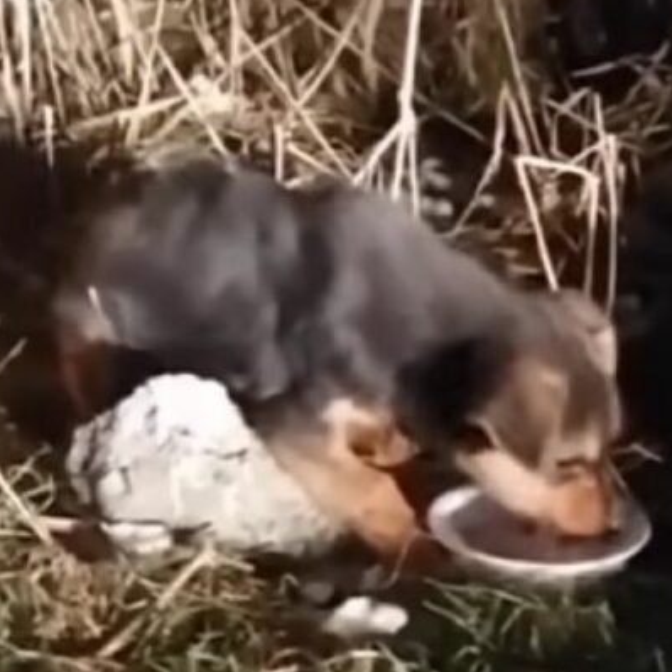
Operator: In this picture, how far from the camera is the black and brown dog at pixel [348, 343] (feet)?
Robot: 9.8
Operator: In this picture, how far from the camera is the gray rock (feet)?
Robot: 9.7
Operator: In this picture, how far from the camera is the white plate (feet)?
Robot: 9.8
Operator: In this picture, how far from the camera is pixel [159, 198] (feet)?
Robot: 9.7
